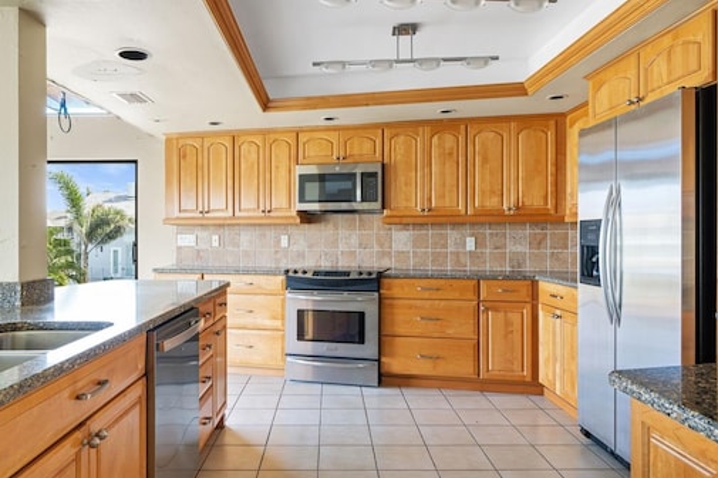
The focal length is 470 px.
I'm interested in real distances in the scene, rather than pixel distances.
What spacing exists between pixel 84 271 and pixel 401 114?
3.70 m

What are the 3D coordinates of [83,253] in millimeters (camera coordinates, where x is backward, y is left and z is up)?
(-4836, 2973, -162)

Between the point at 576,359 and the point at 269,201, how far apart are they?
270 cm

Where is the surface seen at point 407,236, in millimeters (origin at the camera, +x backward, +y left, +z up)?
(-4263, -429, 15)

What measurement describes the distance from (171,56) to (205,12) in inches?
23.0

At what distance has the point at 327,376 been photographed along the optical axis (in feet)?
12.2

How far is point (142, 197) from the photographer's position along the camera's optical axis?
4.80m

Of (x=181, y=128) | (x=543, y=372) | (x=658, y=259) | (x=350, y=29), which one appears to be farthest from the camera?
(x=181, y=128)

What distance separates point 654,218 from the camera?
223 cm

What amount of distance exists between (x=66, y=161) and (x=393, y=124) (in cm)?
348

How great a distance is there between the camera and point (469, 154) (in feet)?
12.8

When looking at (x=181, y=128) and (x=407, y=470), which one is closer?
(x=407, y=470)

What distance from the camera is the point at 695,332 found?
81.4 inches

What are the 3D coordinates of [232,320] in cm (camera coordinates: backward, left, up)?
(-394, 110, -71)

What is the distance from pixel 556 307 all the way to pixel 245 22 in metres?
2.70

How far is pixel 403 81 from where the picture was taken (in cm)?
357

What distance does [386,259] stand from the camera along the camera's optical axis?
4282 millimetres

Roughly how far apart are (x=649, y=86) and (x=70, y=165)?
5.10m

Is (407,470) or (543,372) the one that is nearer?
(407,470)

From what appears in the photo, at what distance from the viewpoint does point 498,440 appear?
2682 millimetres

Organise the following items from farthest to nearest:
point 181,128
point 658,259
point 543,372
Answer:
1. point 181,128
2. point 543,372
3. point 658,259

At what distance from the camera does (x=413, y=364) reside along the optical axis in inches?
145
